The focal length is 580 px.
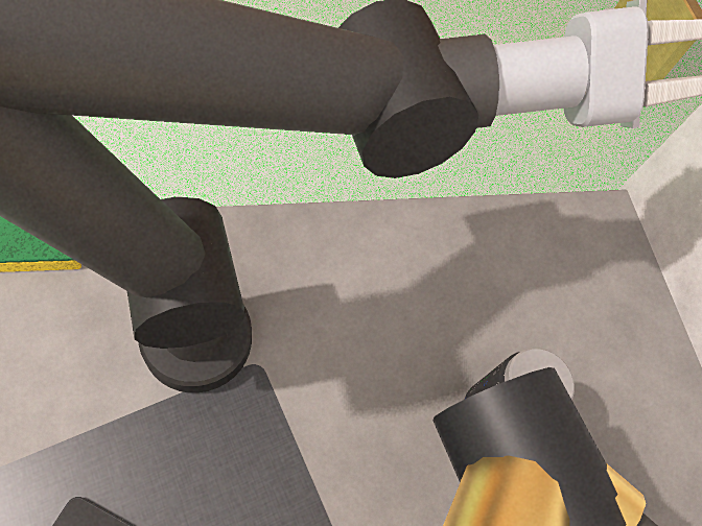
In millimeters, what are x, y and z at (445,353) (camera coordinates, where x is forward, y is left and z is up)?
(702, -113, -109)

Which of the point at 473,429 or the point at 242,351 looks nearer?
the point at 473,429

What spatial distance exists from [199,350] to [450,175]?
1181 millimetres

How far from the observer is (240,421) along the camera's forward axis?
2.063 ft

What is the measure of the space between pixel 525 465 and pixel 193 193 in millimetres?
1252

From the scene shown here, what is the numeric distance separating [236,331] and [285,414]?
107 millimetres

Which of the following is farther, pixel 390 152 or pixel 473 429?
pixel 390 152

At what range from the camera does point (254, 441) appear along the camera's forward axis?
621mm

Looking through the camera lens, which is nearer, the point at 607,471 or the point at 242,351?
the point at 607,471

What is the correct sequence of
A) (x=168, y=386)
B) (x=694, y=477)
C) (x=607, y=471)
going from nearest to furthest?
(x=607, y=471) → (x=168, y=386) → (x=694, y=477)

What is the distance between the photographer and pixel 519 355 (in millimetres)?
567

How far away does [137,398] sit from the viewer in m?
0.62

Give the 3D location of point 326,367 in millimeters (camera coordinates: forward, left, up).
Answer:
(672, 29, -122)

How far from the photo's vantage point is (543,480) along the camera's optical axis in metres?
0.39

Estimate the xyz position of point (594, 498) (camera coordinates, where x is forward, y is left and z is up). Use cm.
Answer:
(39.1, -16.1, -15.6)

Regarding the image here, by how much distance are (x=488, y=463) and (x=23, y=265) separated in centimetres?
55.3

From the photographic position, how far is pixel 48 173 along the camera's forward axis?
303 mm

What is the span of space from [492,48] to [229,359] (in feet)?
1.32

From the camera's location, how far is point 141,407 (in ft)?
2.03

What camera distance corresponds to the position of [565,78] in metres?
0.45

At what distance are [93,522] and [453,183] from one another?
1.29 metres

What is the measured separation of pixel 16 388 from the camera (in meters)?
0.61

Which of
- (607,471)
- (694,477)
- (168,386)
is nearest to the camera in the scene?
(607,471)
